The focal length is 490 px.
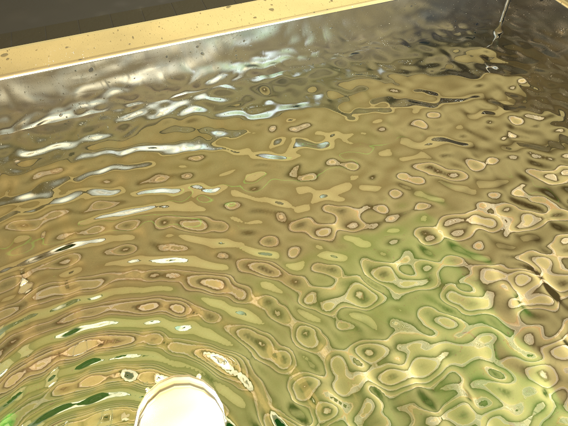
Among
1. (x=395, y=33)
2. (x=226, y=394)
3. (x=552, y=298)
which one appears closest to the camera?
(x=226, y=394)

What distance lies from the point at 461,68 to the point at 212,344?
30.5 inches

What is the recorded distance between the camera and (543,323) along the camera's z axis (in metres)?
0.65

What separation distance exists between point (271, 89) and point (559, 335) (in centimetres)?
66

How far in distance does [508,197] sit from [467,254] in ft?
0.48

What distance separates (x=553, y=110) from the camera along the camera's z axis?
939mm

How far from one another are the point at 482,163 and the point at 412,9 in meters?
0.40

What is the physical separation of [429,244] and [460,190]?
0.42 feet

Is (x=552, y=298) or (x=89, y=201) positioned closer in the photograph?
(x=552, y=298)

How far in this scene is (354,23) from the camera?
3.33 feet

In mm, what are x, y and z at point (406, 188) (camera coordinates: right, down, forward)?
(203, -29, 816)

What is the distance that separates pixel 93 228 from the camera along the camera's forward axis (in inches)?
30.3

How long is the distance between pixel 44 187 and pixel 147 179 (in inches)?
6.8

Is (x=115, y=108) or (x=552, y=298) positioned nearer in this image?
(x=552, y=298)

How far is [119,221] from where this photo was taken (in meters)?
0.77

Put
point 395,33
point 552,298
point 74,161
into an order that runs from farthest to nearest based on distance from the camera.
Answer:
point 395,33 > point 74,161 > point 552,298

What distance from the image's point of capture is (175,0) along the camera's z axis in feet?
8.35

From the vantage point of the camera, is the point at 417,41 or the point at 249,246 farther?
the point at 417,41

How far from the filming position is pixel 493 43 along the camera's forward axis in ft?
3.58

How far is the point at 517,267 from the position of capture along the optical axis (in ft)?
2.32

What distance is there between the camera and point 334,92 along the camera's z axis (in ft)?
3.24

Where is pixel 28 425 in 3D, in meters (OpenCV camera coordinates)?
(-0.30, 0.26, 0.58)

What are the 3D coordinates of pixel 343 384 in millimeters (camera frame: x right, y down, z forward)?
(74, 221, 608)
